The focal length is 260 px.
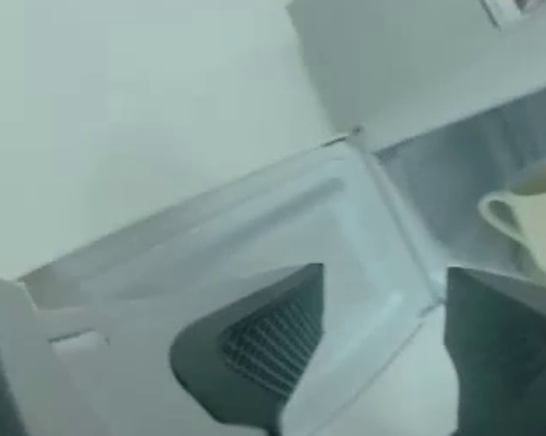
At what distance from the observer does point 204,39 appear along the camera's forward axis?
2.307ft

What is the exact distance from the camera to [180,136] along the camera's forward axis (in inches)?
26.59

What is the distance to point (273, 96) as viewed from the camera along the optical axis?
0.769 m

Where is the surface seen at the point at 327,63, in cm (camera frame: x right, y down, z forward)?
(12.6, -42.7, 65.2)

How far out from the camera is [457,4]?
1.063 ft

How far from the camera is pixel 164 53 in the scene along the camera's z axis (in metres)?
0.666

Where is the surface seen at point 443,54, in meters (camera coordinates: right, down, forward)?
(0.344, -0.343, 0.403)

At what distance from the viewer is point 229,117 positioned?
72.0cm

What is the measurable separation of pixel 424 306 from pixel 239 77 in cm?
73.9

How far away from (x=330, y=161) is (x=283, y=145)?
1.691ft

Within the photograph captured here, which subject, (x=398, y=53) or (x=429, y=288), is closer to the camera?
(x=429, y=288)

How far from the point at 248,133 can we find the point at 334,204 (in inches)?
20.52

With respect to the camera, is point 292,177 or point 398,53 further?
point 398,53

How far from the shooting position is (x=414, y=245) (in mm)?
292

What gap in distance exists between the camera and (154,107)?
656mm

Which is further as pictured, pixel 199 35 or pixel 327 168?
pixel 199 35

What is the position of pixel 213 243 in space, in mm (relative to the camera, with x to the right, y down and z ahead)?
(-51, 22, 250)

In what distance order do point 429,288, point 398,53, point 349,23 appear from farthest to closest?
point 349,23 → point 398,53 → point 429,288

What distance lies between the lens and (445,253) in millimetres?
292

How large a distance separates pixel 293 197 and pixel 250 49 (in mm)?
701

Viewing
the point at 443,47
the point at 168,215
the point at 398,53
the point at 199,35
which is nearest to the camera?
the point at 168,215

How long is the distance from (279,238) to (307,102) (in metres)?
0.669

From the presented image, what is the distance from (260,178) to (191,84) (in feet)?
1.885
